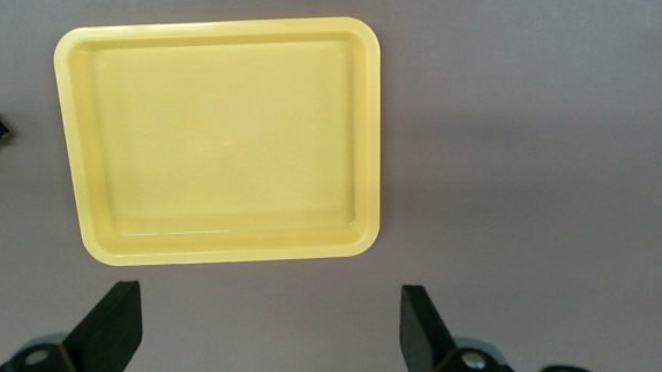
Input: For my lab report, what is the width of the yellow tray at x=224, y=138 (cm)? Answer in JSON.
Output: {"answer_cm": 33.2}
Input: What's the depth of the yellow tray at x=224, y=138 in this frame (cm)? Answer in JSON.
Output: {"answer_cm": 50.4}
